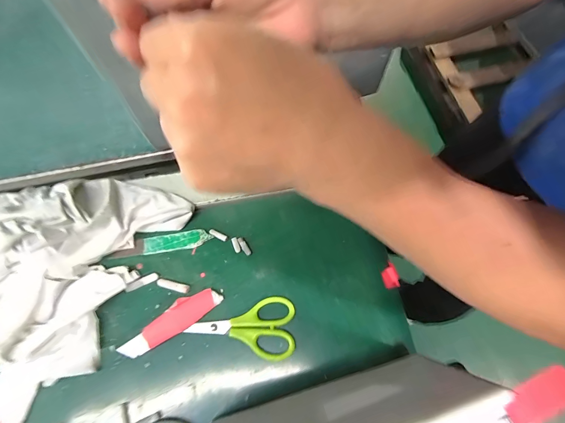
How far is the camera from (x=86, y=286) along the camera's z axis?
0.303 meters

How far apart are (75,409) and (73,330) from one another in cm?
7.1

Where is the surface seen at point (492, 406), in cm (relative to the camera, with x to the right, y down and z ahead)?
(10.6, 9.8, 15.4)

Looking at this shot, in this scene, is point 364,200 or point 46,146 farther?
point 46,146

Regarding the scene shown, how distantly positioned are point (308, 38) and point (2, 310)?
363mm

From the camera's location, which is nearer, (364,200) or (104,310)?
(364,200)

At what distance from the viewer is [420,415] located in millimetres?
159

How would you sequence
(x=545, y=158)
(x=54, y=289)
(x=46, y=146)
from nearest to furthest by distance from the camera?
(x=54, y=289) → (x=545, y=158) → (x=46, y=146)

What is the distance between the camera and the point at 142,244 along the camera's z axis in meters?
0.344

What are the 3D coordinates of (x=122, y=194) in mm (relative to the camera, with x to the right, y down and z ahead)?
(-179, -19, 343)

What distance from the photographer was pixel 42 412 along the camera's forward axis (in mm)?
286

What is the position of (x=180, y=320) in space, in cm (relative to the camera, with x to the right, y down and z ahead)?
(-10.1, 10.9, 30.5)

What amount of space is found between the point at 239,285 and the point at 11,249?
0.212 m

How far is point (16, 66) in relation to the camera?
444mm

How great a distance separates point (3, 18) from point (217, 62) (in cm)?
63.6

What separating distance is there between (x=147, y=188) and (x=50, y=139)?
0.179 m

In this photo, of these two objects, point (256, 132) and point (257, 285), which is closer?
point (256, 132)

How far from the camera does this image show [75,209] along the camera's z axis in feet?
1.010

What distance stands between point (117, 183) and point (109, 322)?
0.151m

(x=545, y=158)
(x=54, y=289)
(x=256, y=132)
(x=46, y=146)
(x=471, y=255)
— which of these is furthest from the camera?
(x=46, y=146)

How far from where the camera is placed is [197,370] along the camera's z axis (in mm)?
310

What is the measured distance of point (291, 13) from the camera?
17.2cm

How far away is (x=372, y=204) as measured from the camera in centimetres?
13.2
